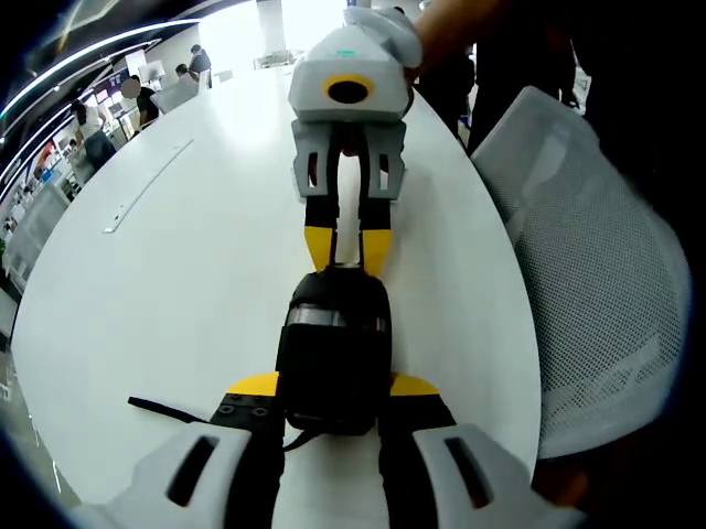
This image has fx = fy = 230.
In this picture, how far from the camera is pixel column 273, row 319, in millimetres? approximately 174 millimetres
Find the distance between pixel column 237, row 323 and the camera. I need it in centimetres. approximately 17.1 centimetres
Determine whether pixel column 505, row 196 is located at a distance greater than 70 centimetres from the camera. nope
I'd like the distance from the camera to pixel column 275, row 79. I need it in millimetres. approximately 808 millimetres
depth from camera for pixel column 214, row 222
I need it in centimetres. approximately 23.5 centimetres
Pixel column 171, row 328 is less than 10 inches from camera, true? yep
